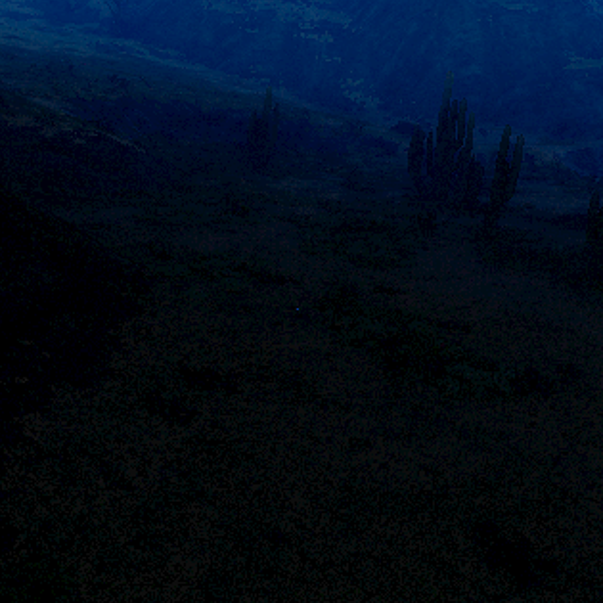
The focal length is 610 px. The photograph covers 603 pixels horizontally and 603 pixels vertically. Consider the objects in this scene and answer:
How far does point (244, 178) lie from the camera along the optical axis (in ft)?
87.3

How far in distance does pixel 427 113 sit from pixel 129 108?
2953 centimetres

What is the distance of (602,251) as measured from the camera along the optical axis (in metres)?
15.1

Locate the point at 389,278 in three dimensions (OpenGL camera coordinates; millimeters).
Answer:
(1999, 549, -13952)

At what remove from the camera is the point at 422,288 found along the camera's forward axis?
1343 cm

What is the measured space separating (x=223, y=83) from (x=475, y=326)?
4728 centimetres

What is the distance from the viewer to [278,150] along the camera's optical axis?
37453 millimetres

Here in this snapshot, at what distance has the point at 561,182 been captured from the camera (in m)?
35.7

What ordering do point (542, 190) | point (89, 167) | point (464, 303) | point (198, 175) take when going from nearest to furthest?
1. point (464, 303)
2. point (89, 167)
3. point (198, 175)
4. point (542, 190)

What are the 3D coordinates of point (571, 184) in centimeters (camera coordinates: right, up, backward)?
(1555, 679, -3497)

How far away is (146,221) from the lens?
58.0 feet

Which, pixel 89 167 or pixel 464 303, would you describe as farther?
pixel 89 167

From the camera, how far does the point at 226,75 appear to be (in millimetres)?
57997

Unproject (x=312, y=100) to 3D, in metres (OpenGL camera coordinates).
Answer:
(1.06, 19.16, -57.07)

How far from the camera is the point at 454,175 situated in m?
35.2

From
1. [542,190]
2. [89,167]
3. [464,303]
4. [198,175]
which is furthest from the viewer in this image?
[542,190]

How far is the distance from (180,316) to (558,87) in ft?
176

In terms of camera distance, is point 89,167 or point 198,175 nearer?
point 89,167

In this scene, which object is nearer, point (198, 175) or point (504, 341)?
point (504, 341)

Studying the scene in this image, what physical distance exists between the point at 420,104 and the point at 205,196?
124 feet

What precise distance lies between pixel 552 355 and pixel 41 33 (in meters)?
63.7

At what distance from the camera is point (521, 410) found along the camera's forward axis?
26.7 ft

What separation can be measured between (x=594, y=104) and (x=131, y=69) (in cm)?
3873
